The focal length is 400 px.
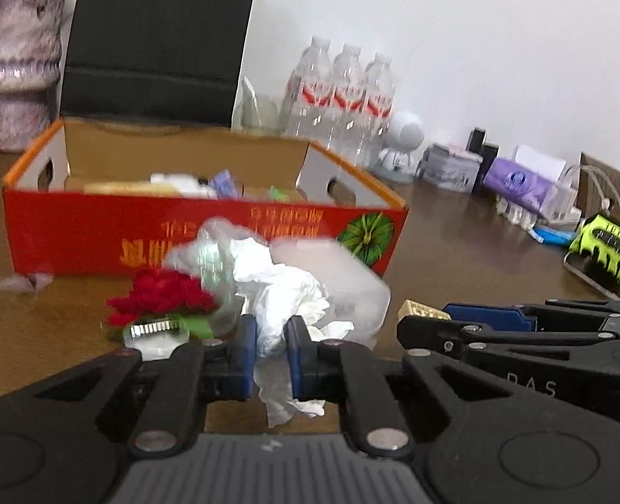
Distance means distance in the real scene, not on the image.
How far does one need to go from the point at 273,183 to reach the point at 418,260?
0.722ft

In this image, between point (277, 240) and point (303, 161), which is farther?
point (303, 161)

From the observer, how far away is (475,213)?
666 millimetres

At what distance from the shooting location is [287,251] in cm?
28.7

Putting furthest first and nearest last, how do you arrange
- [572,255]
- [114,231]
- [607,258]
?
[572,255] > [607,258] > [114,231]

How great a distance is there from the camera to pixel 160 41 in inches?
18.05

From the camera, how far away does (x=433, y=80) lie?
0.743 meters

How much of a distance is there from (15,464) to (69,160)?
0.455m

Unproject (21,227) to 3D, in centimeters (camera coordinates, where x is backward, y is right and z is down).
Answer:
(-22.0, -19.6, -1.4)

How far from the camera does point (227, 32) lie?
0.478 metres

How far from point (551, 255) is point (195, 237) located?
0.561 m

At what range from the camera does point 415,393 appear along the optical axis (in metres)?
0.086

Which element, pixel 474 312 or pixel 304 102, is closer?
pixel 474 312

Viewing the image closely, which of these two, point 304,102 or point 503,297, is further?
point 304,102

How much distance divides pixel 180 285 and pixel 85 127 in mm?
310

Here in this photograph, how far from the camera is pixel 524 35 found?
29.75 inches

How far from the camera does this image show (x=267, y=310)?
0.147m

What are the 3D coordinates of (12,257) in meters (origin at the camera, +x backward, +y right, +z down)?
(-0.228, -0.213, 0.008)

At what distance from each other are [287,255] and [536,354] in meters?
0.189

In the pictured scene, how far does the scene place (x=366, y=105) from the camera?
0.670m

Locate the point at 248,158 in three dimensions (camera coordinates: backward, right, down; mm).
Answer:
(-496, -78, -119)

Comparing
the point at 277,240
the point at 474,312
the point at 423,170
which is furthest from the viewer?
the point at 423,170

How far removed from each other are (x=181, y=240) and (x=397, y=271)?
0.715 ft
